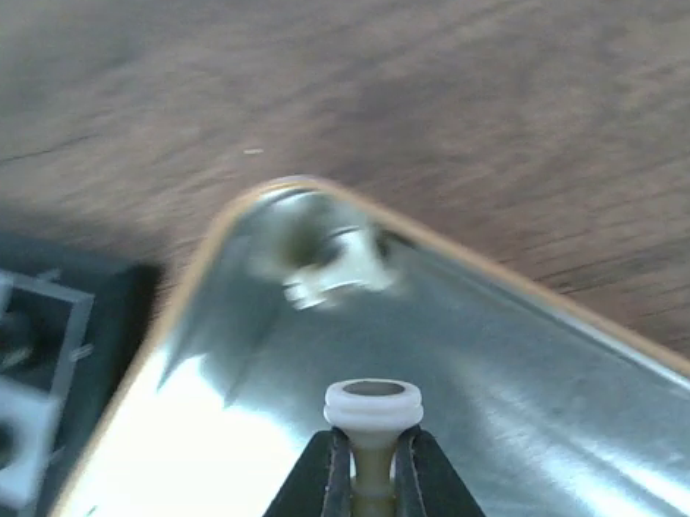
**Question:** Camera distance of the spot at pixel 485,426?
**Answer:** Depth: 5.9 in.

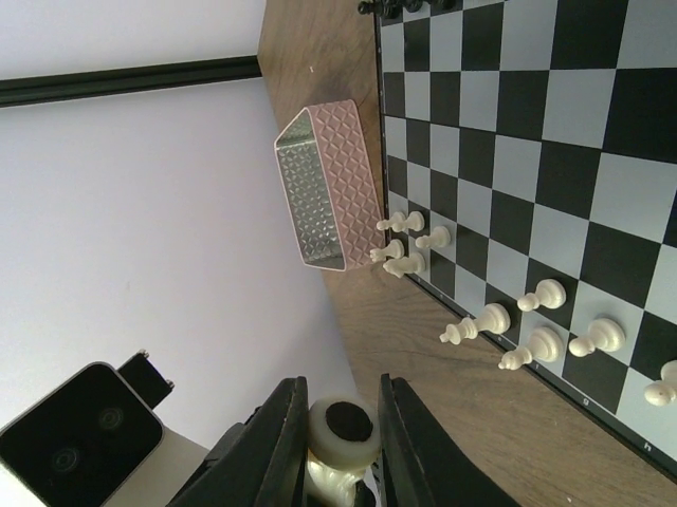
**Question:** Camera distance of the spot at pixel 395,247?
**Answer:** Depth: 14.3 in.

